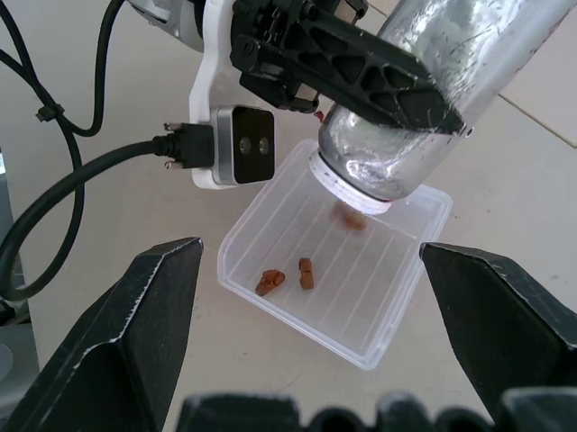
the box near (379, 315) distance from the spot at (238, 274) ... 9.5 cm
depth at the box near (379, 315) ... 21.8 cm
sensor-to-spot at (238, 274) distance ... 24.2 cm
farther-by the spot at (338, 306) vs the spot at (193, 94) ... 6.7 cm
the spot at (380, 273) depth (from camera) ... 23.5 cm
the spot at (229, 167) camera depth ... 15.9 cm
